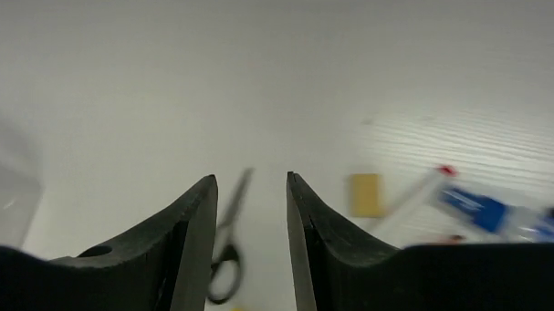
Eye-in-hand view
What distance along the pointing axis separates the jaws from the beige eraser?

Counting only the direction the gripper points, the beige eraser is ahead of the jaw tips by 53 mm.

What distance along the pointing axis separates the jaws from the scissors?

Counting only the direction the gripper points, the scissors is ahead of the jaw tips by 38 mm.

Side offset from my fingertips to the scissors?

The lateral offset of the scissors from the gripper fingertips is 26 mm left.

